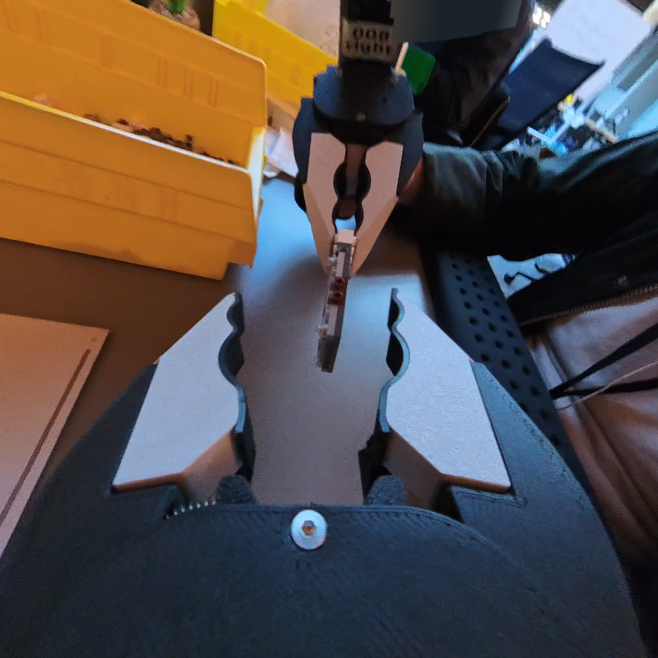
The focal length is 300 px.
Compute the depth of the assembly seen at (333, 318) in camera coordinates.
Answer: 136 mm
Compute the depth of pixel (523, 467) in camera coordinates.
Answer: 66 mm
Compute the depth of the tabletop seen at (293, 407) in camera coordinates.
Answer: 203 mm
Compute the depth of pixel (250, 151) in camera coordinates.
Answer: 275 mm
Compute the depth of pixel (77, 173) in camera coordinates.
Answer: 153 mm
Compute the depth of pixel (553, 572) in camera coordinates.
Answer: 51 mm
